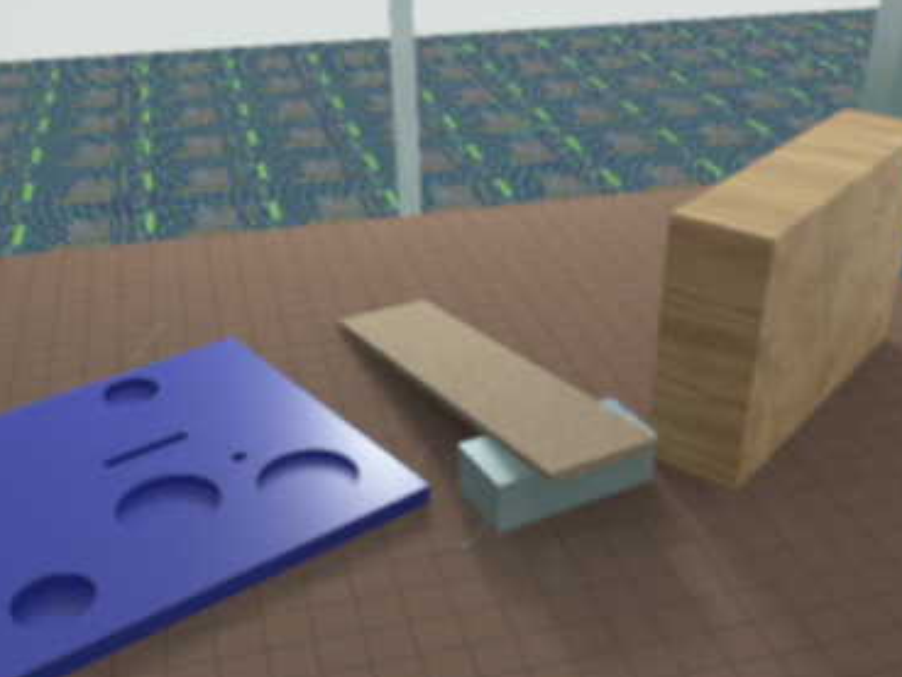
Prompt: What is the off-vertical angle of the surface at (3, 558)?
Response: approximately 90°

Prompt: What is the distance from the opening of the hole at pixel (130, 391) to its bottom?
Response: approximately 0.2 inches

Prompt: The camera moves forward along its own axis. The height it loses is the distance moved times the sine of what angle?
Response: approximately 28°

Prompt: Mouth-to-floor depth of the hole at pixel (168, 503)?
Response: approximately 0.2 inches

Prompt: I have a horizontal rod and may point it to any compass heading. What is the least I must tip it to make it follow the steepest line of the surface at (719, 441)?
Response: approximately 90°

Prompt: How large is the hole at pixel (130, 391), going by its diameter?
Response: approximately 1.0 inches

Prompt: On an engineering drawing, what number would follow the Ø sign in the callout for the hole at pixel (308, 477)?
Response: approximately 1.6 inches

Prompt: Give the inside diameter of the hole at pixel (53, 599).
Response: approximately 1.1 inches

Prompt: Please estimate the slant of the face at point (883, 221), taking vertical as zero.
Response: approximately 0°

